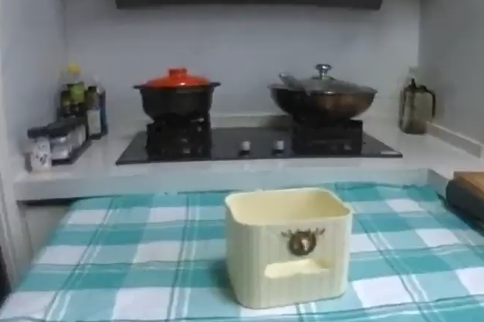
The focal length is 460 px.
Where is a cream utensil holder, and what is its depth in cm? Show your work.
Location: (287, 238)
Endpoints: (227, 252), (348, 243)
Apparent size = sqrt((348 - 227)^2 + (252 - 243)^2) = 121 px
Actual size ≈ 16.1 cm
Distance from the camera = focal length * actual size / apparent size = 460 * 16.1 / 121 = 61.2 cm
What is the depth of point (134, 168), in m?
1.04
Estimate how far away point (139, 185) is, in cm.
99.9
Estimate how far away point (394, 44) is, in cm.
151.7
